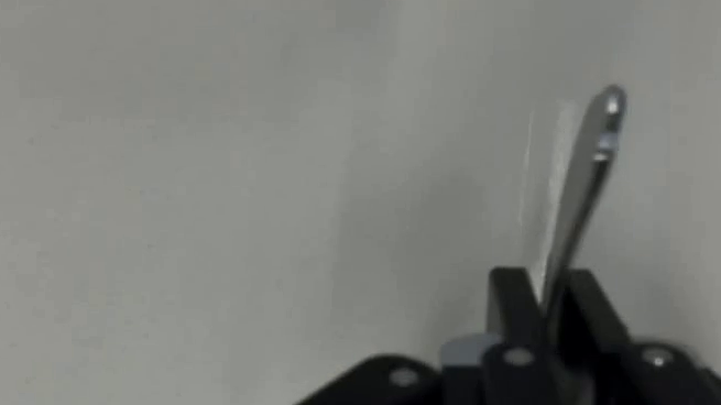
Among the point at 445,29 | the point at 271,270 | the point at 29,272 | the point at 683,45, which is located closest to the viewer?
the point at 29,272

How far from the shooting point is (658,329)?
28.4cm

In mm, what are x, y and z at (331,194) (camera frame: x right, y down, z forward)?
(-8, -2, 218)

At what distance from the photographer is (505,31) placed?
244 millimetres

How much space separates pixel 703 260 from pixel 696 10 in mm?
91

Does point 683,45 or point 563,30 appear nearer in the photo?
point 563,30

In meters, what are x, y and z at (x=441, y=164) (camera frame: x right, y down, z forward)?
(0.024, -0.011, 0.235)

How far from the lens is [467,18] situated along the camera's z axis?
0.778 feet

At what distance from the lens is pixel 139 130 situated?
19.3 centimetres

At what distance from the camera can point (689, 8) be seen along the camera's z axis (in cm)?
28.3

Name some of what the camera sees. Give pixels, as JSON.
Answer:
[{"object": "spoon", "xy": [588, 159]}]

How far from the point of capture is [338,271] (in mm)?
220

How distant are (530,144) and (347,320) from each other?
8.1cm

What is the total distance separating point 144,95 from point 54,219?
35mm

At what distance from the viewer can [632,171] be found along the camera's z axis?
0.898 ft

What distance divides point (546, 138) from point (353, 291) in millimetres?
82

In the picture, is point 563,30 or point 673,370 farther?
point 563,30

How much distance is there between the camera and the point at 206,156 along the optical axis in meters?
0.20
